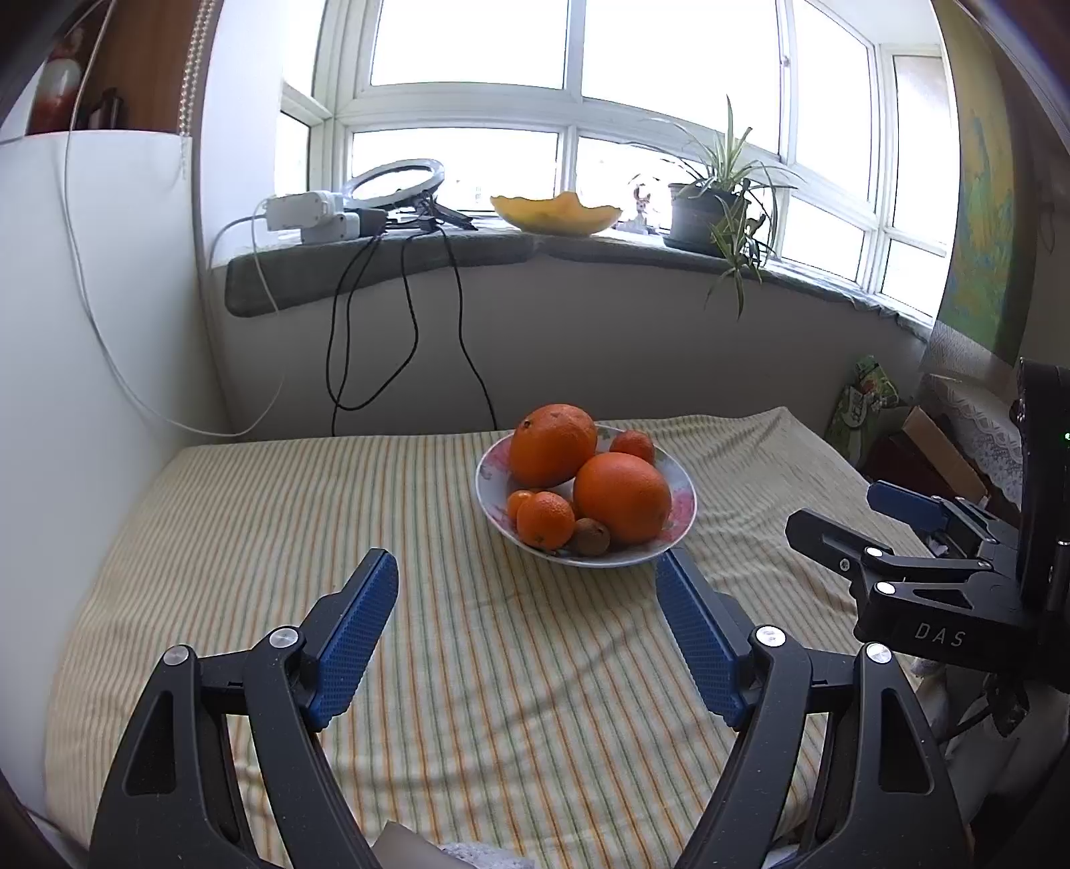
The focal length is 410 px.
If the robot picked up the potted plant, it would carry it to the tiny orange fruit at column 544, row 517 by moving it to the left in the frame.
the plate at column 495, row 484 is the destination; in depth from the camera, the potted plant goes closer
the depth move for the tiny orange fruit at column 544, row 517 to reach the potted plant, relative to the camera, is farther
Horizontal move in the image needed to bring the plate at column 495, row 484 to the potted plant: right.
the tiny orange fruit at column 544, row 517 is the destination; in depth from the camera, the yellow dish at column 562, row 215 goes closer
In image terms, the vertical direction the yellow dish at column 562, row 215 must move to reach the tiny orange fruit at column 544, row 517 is down.
